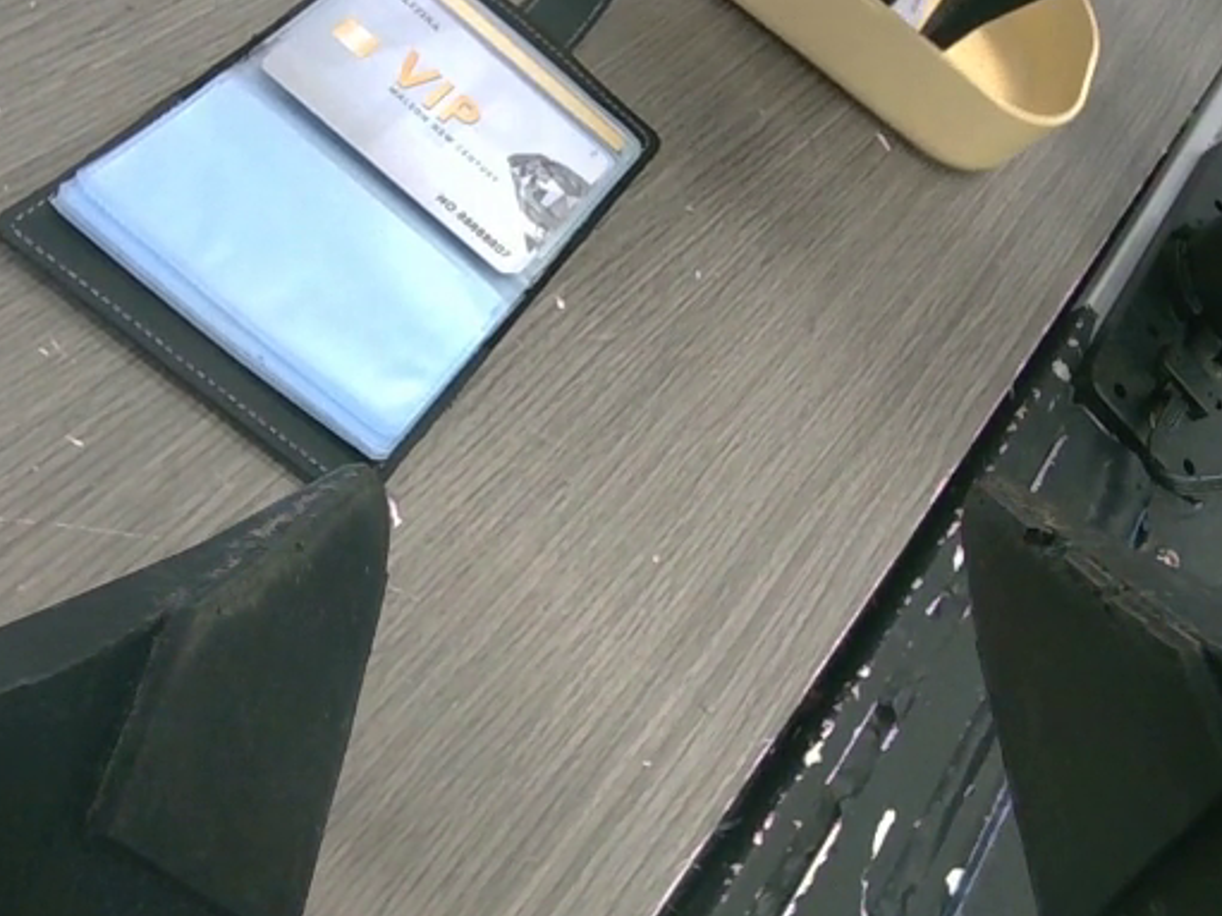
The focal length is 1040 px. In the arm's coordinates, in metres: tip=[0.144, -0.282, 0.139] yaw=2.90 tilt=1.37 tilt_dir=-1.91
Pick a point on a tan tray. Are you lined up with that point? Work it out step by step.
Tan tray: pixel (974, 101)
Spot straight below the gripper: (439, 654)
Gap right in the image ≈ 0.155 m
Gap up in the image ≈ 0.198 m
Image right, in the arm's axes = (cos(yaw), sin(yaw)) = (cos(2.90), sin(2.90)) = (-0.971, 0.239)
Image up, in the arm's axes = (-sin(yaw), cos(yaw)) = (-0.239, -0.971)
Move = gap right · image right + gap up · image up = 0.155 · (-0.971, 0.239) + 0.198 · (-0.239, -0.971) = (-0.198, -0.155) m
Target = tip + move = (0.144, -0.282) + (-0.198, -0.155) = (-0.054, -0.437) m
Distance to move = √((-0.198)² + (-0.155)²) = 0.251 m
Lined up (within 0.02 m)? 0.251 ≥ 0.02, so no
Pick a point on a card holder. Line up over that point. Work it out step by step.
Card holder: pixel (101, 230)
Spot straight below the gripper: (439, 654)
Gap right in the image ≈ -0.092 m
Gap up in the image ≈ 0.082 m
Image right, in the arm's axes = (cos(yaw), sin(yaw)) = (cos(2.90), sin(2.90)) = (-0.971, 0.239)
Image up, in the arm's axes = (-sin(yaw), cos(yaw)) = (-0.239, -0.971)
Move = gap right · image right + gap up · image up = -0.092 · (-0.971, 0.239) + 0.082 · (-0.239, -0.971) = (0.070, -0.102) m
Target = tip + move = (0.144, -0.282) + (0.070, -0.102) = (0.214, -0.384) m
Distance to move = √(0.070² + (-0.102)²) = 0.124 m
Lined up already (within 0.02 m)? 0.124 ≥ 0.02, so no
